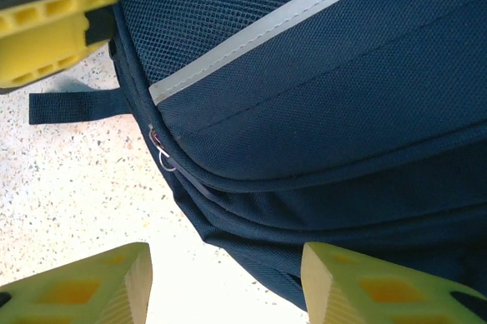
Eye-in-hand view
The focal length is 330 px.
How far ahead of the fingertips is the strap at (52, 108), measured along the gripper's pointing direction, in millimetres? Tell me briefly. Roughly 170mm.
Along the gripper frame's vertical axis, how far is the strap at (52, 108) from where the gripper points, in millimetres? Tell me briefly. It's 22mm down.
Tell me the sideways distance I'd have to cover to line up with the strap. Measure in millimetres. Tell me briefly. Probably 135mm left.
